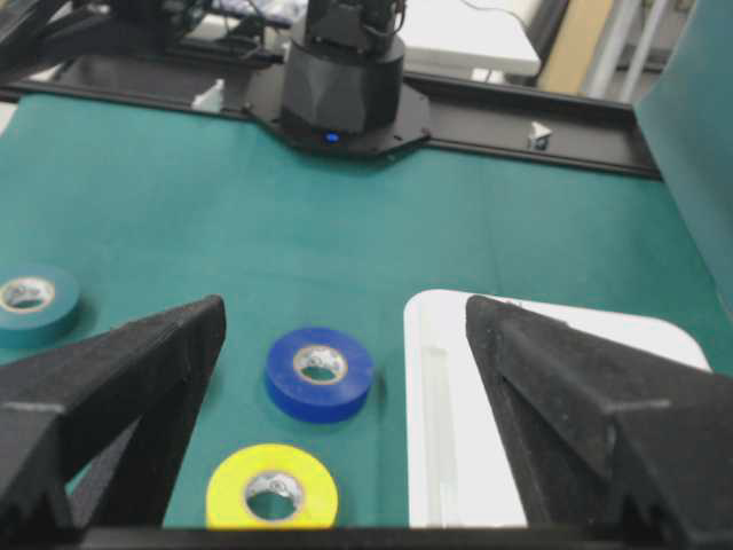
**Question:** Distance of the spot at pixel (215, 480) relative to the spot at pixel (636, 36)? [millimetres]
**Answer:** 2320

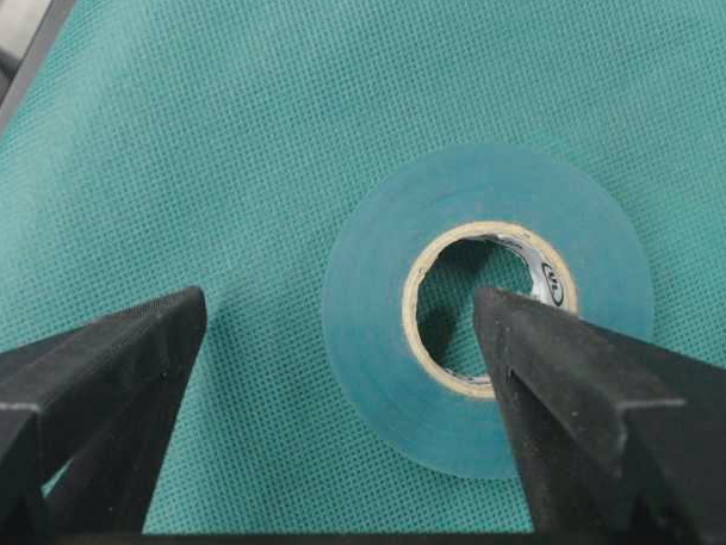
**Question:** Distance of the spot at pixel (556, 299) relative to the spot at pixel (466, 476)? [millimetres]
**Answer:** 41

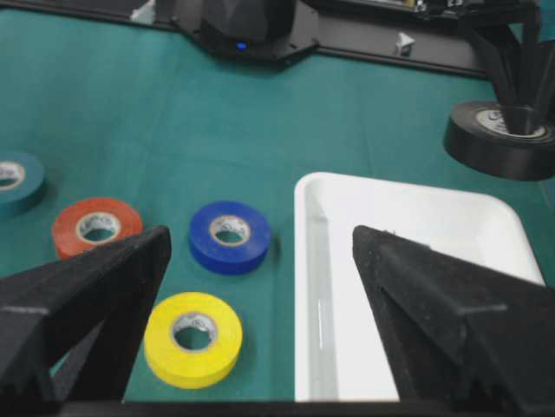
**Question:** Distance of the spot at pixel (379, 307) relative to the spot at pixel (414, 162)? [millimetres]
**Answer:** 519

